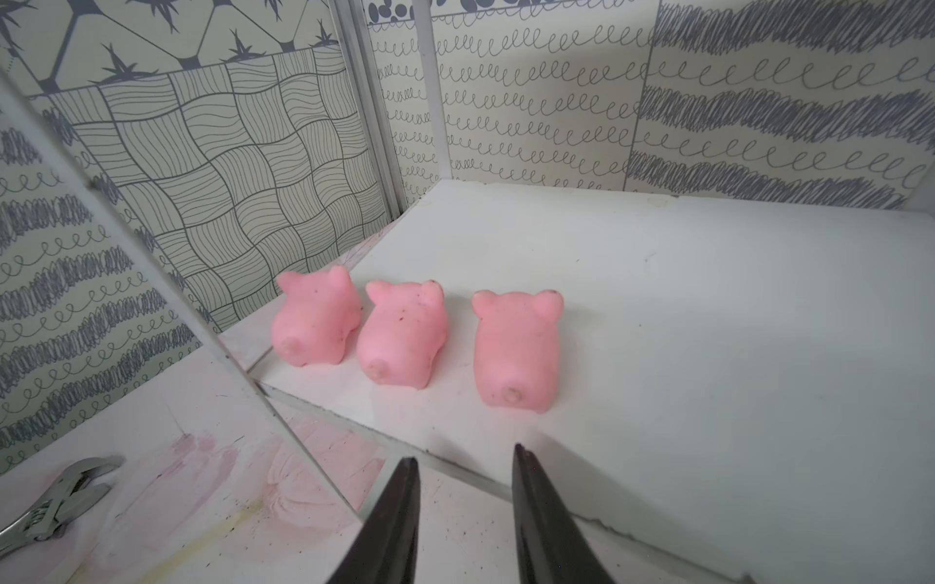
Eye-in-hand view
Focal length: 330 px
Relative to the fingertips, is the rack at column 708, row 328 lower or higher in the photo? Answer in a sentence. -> In the photo, the rack at column 708, row 328 appears higher than the fingertips.
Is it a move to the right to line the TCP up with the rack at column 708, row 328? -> Yep.
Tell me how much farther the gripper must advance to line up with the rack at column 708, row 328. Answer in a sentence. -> Measured along the approach axis, the fingertips are short of the rack at column 708, row 328 by 49 mm.
